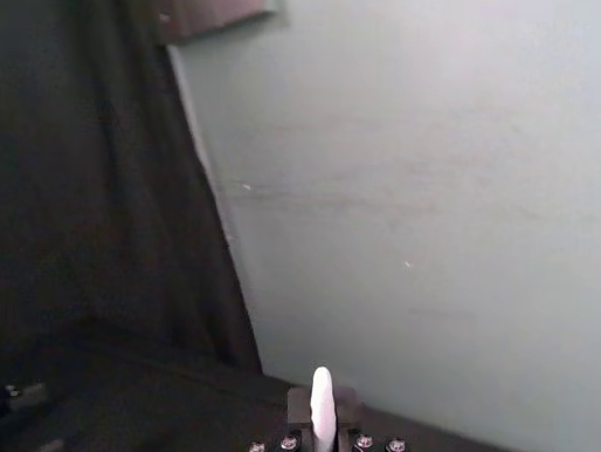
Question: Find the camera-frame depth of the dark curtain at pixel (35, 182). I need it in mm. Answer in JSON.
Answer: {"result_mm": 829}

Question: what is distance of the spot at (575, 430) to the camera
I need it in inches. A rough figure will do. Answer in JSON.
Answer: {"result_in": 29}

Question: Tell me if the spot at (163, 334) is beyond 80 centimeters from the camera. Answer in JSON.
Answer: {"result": true}

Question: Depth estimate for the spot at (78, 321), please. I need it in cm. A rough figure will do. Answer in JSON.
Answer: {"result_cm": 91}

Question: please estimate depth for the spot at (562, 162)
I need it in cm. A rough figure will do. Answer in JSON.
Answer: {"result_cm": 61}

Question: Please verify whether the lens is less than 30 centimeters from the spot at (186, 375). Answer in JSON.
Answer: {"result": false}

